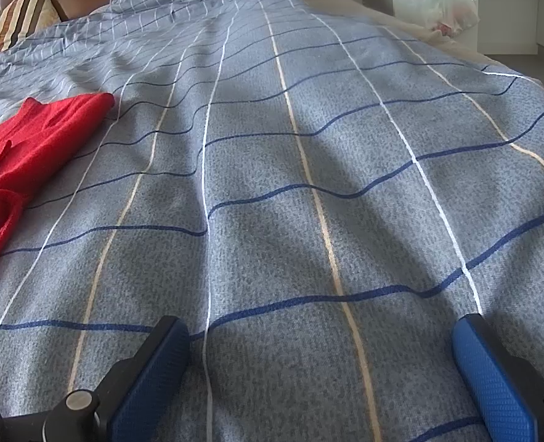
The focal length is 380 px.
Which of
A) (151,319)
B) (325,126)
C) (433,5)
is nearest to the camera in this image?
(151,319)

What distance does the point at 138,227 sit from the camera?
15.4 centimetres

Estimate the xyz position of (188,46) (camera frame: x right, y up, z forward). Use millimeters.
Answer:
(-101, 198, 396)

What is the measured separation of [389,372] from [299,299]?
0.034 m

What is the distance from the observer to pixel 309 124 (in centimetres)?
18.7

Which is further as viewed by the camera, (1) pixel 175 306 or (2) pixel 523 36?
(2) pixel 523 36

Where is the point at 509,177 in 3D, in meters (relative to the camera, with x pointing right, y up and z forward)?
(0.084, 0.015, 0.116)

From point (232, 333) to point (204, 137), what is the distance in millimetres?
120

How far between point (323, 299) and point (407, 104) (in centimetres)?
11.8

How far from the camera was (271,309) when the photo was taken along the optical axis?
0.352 feet

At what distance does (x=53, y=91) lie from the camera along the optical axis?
41.1 cm

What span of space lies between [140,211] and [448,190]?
0.424 feet

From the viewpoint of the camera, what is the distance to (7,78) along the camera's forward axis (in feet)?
2.804

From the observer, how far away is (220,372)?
0.097 m

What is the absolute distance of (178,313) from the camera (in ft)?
0.385

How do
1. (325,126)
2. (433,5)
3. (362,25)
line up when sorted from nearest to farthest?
(325,126) → (362,25) → (433,5)

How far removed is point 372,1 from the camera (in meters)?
1.489

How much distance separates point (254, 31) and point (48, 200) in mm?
239

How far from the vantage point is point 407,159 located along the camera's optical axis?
14.3cm

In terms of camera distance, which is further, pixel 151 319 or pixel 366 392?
pixel 151 319

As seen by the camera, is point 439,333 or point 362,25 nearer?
point 439,333

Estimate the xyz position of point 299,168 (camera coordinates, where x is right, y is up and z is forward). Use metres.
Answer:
(0.011, 0.022, 0.159)

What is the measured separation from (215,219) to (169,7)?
101.7 cm
